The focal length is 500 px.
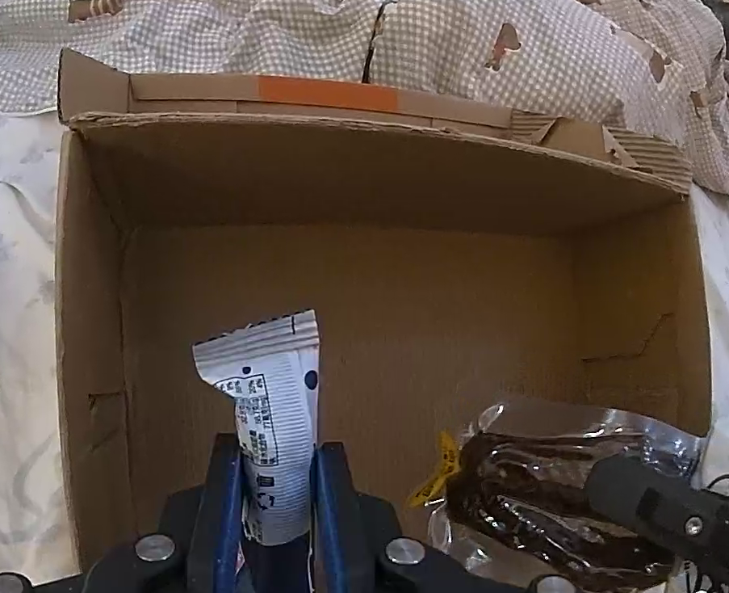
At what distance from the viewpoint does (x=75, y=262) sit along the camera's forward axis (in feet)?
0.417

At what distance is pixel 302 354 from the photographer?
4.44 inches

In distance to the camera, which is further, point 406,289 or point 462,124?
point 462,124

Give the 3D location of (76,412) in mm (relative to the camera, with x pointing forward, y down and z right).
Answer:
(121, 33, -81)

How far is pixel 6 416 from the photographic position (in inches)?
8.35

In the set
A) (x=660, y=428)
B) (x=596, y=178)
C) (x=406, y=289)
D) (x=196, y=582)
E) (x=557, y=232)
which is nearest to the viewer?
(x=196, y=582)

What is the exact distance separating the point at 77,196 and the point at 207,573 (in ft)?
0.377

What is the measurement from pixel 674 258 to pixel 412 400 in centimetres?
16.4

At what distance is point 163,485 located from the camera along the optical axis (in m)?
0.205

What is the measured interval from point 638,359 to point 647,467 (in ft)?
0.498

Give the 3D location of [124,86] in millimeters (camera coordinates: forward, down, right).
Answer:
(251, -128, -136)

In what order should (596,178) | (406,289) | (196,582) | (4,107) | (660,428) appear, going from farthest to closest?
(4,107) → (406,289) → (596,178) → (660,428) → (196,582)

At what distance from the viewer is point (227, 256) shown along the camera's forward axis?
0.767 feet

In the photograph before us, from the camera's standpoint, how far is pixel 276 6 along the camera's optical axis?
0.400m

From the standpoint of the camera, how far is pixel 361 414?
0.243 metres

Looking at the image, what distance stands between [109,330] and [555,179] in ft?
0.657

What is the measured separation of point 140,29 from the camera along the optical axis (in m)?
0.404

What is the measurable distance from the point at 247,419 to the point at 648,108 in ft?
1.553

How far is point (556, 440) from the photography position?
0.154 metres

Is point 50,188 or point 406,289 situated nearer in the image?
point 406,289

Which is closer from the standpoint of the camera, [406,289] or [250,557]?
[250,557]

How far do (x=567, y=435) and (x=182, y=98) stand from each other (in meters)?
0.287

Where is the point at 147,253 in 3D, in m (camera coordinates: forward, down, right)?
(0.220, -0.022, -0.102)
